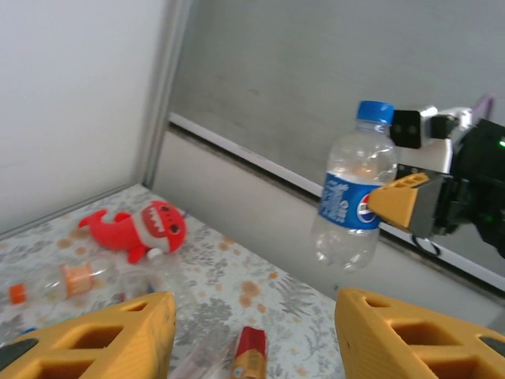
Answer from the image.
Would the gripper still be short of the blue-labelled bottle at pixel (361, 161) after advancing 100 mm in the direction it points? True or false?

true

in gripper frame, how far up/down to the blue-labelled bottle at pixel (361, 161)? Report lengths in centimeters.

down 2 cm

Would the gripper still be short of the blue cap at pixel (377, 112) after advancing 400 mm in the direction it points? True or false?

false

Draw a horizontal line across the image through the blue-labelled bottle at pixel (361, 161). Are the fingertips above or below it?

below

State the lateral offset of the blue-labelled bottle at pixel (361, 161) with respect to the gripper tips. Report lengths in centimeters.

right 9 cm

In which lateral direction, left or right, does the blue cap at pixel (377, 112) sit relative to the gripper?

right

